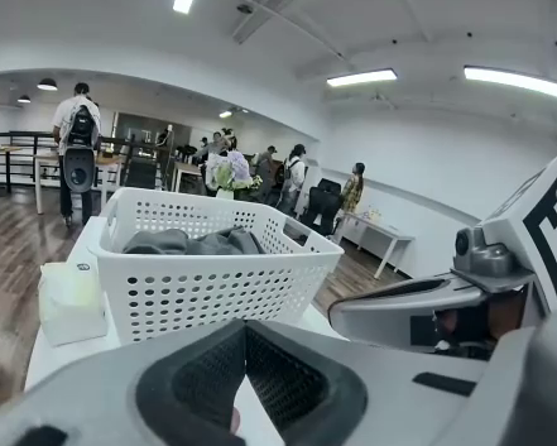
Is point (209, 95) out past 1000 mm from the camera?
yep
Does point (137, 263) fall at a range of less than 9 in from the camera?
yep
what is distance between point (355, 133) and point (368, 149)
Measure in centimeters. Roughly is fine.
57 cm
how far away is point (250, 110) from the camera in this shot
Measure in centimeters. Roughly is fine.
372 cm
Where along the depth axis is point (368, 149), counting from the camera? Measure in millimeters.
4049 mm
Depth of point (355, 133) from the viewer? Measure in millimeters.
4284 mm
